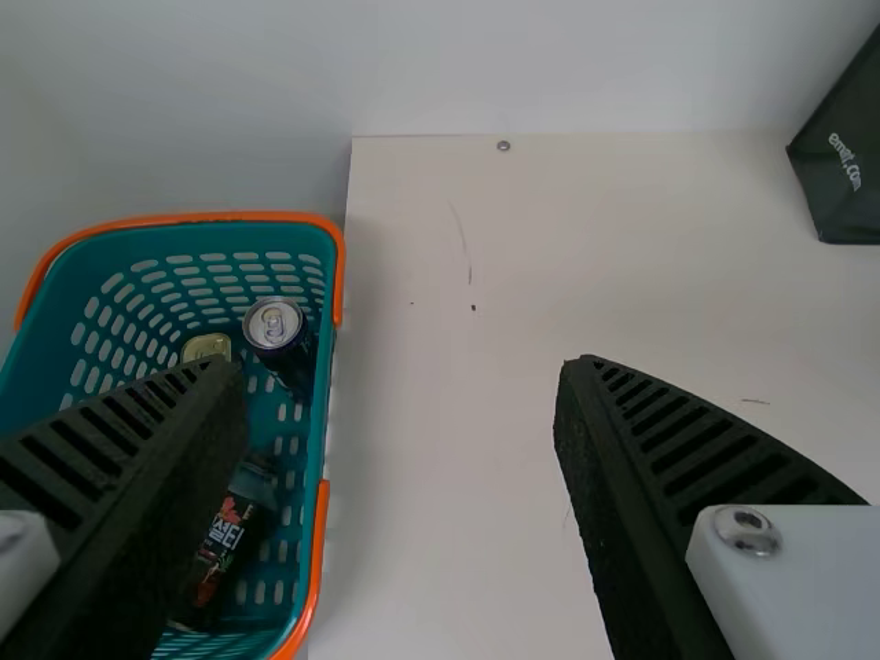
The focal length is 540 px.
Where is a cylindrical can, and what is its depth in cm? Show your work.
Pixel: (277, 323)
Edges: (265, 365), (309, 332)
Span in the image = sqrt((309 - 265)**2 + (365 - 332)**2) = 55 px
Physical span ~ 5.1 cm
Depth = focal length * physical span / span in the image = 540 * 5.1 / 55 = 50.1 cm
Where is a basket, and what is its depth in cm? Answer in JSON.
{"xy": [117, 296], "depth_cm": 53.4}
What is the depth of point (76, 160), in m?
0.604
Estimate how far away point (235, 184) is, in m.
0.665
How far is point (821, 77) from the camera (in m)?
0.553
